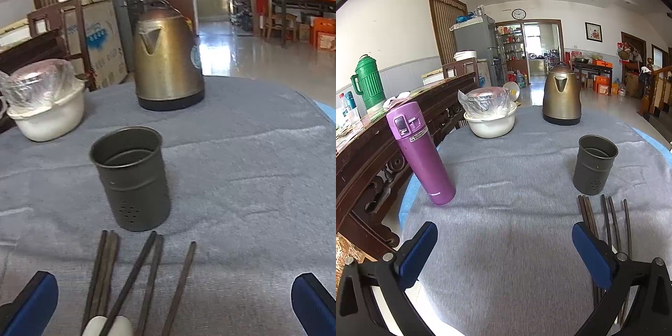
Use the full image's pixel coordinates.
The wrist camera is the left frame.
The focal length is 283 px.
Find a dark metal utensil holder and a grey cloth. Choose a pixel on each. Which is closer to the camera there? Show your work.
Dark metal utensil holder: at (132, 184), depth ≈ 29.5 cm
Grey cloth: at (259, 189), depth ≈ 37.0 cm
Comparison: 29.5 < 37.0
Closer to the camera: dark metal utensil holder
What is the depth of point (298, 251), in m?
0.28
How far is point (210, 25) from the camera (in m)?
4.16
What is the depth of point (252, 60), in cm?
278.9
